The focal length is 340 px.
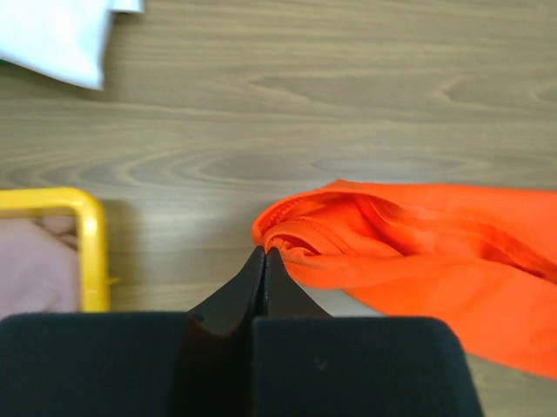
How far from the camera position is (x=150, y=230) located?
270 millimetres

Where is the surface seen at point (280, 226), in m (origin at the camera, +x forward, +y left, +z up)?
(0.246, 0.000, -0.010)

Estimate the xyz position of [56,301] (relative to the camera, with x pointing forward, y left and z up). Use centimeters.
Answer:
(21.7, 14.5, -5.8)

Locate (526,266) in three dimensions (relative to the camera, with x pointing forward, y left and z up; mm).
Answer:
(320, -234, -51)

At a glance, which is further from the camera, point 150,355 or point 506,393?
point 506,393

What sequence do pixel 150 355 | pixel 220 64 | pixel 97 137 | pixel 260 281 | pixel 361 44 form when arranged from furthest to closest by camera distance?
1. pixel 361 44
2. pixel 220 64
3. pixel 97 137
4. pixel 260 281
5. pixel 150 355

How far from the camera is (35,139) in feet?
0.843

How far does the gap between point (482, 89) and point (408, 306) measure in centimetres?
22.9

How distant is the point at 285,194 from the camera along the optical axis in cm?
29.3

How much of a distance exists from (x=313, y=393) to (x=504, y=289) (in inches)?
13.62

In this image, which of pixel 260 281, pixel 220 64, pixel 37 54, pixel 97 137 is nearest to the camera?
pixel 260 281

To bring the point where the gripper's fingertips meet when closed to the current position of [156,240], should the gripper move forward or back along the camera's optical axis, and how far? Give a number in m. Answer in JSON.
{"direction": "forward", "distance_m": 0.121}

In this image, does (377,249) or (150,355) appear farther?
(377,249)

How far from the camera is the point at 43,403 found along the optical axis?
0.029 m

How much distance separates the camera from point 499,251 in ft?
1.035

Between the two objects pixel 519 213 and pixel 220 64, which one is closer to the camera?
pixel 220 64

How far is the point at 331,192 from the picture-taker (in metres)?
0.267

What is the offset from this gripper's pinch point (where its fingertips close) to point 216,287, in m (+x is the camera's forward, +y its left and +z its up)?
(0.128, 0.046, -0.043)

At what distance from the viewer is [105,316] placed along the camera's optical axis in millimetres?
34

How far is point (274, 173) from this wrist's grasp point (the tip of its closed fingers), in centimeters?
15.2

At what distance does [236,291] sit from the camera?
0.095m

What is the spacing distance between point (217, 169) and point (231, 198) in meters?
0.027

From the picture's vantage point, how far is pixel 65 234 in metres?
0.233

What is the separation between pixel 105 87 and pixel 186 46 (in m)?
0.074

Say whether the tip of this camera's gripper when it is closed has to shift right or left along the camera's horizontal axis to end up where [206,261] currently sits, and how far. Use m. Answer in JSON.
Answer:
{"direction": "left", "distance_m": 0.054}

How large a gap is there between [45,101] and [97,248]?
0.460 ft

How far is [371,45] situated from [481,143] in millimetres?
146
